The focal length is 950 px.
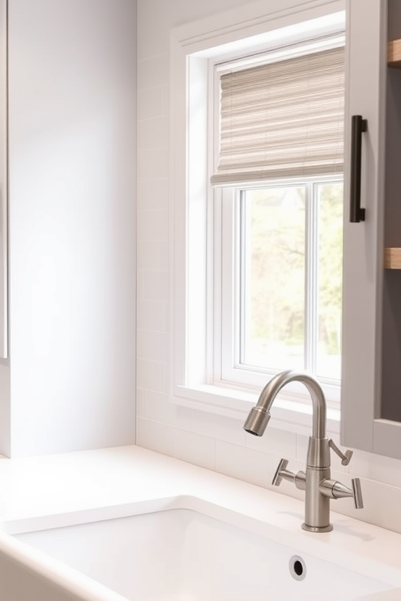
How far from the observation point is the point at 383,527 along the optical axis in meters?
2.18

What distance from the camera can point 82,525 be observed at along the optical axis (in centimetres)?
229

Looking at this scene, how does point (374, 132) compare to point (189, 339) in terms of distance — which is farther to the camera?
point (189, 339)

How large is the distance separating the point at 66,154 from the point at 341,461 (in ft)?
4.35

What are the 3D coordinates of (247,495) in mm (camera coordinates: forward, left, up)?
(2449, -121, -500)

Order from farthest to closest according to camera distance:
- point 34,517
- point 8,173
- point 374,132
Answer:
point 8,173 → point 34,517 → point 374,132

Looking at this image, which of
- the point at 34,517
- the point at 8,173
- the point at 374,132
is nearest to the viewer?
the point at 374,132

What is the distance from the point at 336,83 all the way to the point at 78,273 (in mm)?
1028

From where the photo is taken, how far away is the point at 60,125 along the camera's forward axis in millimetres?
2922

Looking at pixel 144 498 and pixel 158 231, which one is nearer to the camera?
pixel 144 498

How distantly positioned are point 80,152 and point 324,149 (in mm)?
863

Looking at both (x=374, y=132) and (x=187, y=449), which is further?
(x=187, y=449)

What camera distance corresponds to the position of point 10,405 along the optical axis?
2872mm

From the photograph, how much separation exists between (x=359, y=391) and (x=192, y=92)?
5.04 feet

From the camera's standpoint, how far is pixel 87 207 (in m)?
3.00

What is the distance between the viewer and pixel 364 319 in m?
1.50

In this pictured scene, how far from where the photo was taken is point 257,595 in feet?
7.17

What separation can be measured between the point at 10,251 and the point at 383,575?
151cm

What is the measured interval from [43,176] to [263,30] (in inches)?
32.4

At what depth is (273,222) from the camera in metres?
2.73

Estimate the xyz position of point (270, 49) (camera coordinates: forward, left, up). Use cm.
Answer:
(262, -19, 69)

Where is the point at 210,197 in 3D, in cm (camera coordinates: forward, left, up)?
(287, -3, 31)

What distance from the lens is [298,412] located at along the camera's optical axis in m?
2.39
